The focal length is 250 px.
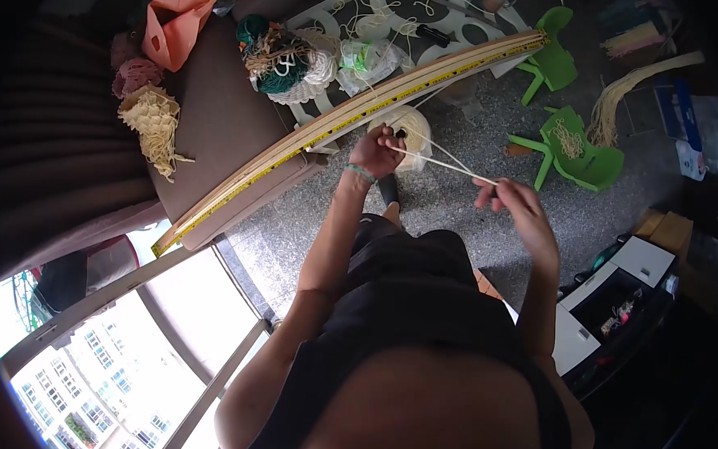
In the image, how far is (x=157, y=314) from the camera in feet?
4.727

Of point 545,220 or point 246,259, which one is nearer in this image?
point 545,220

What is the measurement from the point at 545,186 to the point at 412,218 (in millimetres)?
791

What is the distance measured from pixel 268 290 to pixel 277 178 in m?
0.784

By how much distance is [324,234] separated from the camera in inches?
14.80

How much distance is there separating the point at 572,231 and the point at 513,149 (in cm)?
68.0

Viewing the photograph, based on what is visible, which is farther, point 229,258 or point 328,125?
point 229,258

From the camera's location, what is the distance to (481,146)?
1.078 m

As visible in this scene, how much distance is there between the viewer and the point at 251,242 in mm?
1291

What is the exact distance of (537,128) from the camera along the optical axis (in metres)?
1.002

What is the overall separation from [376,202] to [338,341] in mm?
1016

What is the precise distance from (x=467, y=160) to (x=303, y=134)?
801mm

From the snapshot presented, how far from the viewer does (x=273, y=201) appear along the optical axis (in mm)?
1234

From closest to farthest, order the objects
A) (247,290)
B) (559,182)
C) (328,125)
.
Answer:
(328,125), (559,182), (247,290)

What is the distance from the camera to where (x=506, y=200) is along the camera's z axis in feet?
0.843

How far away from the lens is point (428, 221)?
1.192m

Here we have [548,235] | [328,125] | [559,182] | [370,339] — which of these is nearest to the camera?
[370,339]

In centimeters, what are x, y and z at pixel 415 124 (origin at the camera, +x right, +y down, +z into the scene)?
(23.0, -40.9, 94.7)

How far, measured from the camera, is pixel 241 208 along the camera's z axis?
0.853 meters

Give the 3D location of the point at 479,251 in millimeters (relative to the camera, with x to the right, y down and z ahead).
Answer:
(633, 145, 1200)

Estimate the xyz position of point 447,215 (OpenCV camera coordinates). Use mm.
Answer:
(438, -42, 1183)

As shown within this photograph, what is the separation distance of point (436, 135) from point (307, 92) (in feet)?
2.157
